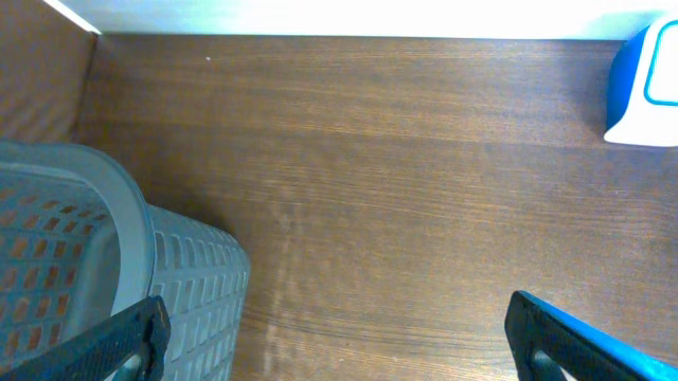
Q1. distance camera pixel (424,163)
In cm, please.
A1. 46.1 centimetres from the camera.

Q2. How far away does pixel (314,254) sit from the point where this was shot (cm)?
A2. 46.1 centimetres, roughly.

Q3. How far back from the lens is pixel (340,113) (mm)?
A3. About 493 millimetres from the camera.

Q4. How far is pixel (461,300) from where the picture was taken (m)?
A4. It's about 0.423 metres away.

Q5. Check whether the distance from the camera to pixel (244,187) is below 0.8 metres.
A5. Yes

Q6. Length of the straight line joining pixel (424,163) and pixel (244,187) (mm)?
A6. Straight line: 255 millimetres.

